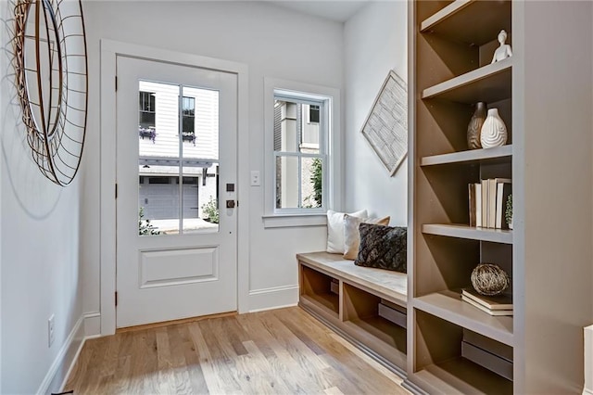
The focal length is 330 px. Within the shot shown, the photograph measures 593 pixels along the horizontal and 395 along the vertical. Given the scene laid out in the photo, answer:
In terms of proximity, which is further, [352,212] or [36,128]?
[352,212]

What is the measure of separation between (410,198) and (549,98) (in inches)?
27.2

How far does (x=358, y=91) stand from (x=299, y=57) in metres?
0.60

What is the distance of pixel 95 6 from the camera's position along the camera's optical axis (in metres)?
2.24

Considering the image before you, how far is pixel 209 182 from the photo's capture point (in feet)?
8.41

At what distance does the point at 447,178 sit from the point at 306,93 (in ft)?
5.27

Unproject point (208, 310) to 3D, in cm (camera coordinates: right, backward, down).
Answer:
(-69, -255, 88)

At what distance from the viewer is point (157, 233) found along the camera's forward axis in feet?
7.93

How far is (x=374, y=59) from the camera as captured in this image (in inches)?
108

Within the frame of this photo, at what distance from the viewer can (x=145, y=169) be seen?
93.6 inches

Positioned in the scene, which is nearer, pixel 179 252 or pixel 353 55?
pixel 179 252

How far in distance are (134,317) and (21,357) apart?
1.22 metres

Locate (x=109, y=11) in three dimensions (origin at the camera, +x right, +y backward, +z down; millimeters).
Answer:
(-1304, -2271, -1297)

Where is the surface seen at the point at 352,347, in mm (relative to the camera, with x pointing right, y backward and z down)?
(351, -2037, 937)

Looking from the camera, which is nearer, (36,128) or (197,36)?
(36,128)

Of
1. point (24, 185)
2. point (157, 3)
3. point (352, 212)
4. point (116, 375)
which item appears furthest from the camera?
point (352, 212)

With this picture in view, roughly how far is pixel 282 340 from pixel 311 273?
84 cm

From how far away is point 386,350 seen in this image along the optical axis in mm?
1852

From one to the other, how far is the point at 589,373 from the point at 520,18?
1.45m

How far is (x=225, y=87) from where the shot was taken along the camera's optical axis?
261cm

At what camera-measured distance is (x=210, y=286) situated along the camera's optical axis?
256 centimetres

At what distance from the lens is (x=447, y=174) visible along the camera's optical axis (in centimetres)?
176

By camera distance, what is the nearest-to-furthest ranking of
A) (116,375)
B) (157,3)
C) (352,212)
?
(116,375)
(157,3)
(352,212)
